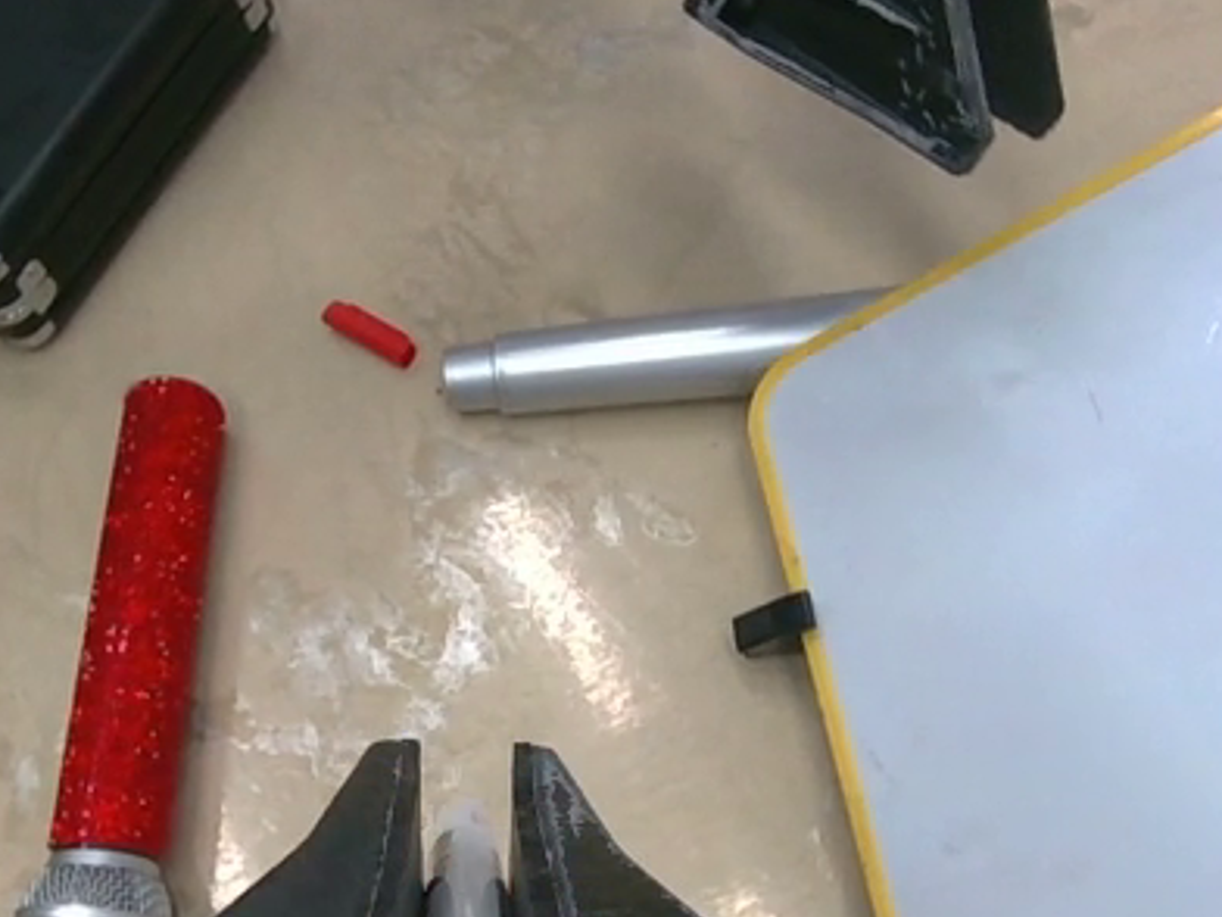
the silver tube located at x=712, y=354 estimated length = 13.2 cm.
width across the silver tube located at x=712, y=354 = 3.1 cm.
